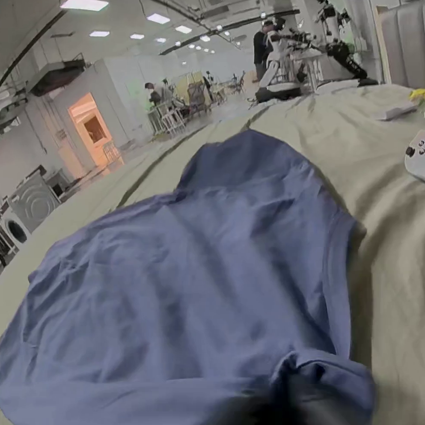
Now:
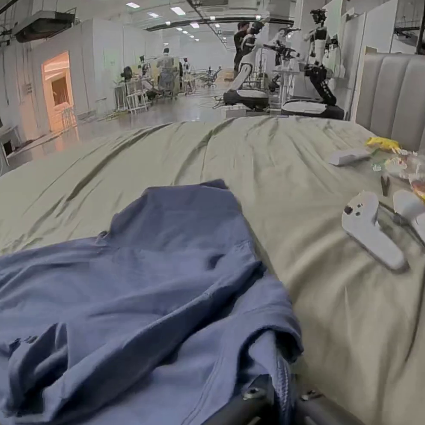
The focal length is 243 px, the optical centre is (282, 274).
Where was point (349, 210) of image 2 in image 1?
[411, 152]
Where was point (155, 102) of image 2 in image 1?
[191, 118]
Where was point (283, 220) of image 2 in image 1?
[342, 174]
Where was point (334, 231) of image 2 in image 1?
[400, 177]
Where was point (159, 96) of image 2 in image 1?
[193, 111]
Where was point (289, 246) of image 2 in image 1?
[354, 199]
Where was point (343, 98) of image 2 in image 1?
[372, 69]
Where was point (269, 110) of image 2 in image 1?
[304, 98]
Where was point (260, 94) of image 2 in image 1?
[290, 86]
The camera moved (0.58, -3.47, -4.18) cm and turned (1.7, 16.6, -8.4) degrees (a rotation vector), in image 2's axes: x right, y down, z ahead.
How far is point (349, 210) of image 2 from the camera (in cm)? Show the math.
Same point in image 1: (411, 152)
Lens distortion: too large to triangulate
Estimated depth ≈ 34.3 cm
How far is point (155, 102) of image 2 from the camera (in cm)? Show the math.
Same point in image 1: (191, 118)
Lens distortion: too large to triangulate
Estimated depth ≈ 429.6 cm
